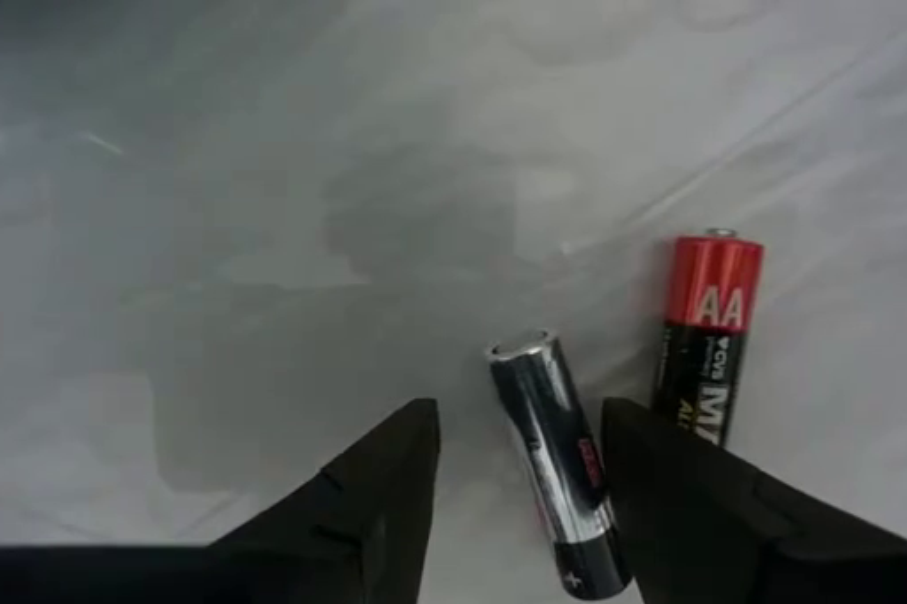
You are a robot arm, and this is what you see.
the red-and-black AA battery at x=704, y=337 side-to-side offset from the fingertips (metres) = right 0.032
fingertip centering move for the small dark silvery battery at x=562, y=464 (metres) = right 0.008, down 0.003
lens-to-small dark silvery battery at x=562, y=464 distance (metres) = 0.101
